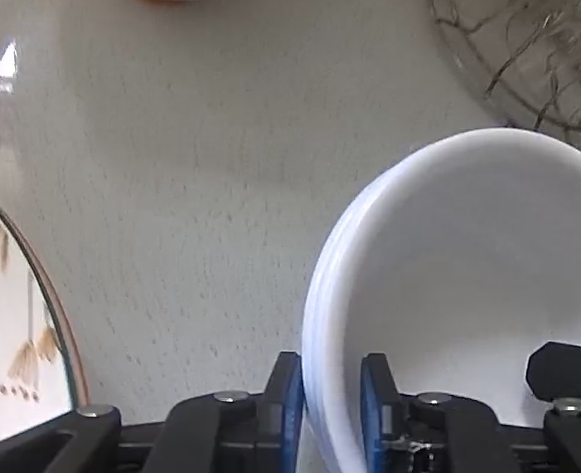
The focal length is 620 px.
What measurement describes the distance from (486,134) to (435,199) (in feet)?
0.076

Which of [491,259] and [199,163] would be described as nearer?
[491,259]

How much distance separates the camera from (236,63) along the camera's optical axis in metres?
0.283

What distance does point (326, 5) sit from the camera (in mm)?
318

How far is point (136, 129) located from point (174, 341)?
0.294 ft

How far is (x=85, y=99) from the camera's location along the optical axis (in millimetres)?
248

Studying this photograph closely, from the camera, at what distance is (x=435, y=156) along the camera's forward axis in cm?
15.4

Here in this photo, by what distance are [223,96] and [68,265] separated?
104mm

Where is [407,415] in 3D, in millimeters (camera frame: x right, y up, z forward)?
(21, -33, 110)

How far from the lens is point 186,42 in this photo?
0.277m

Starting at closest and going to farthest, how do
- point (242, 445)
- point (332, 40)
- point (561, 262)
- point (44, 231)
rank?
point (242, 445) < point (561, 262) < point (44, 231) < point (332, 40)

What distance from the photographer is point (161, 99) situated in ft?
0.856

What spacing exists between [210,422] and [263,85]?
21.2 centimetres

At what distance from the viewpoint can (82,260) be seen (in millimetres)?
224

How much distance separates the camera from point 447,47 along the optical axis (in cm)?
33.8

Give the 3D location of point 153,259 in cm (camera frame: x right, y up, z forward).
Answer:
(-5.2, -0.9, 23.4)

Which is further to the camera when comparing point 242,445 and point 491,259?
point 491,259

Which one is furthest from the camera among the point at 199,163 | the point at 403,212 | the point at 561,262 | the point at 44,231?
the point at 199,163

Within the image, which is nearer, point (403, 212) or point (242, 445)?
point (242, 445)

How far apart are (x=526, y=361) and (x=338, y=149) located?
0.435ft

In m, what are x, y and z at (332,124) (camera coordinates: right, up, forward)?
(0.020, 0.052, 0.289)

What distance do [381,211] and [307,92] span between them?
15.8cm

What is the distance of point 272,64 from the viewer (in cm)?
29.0
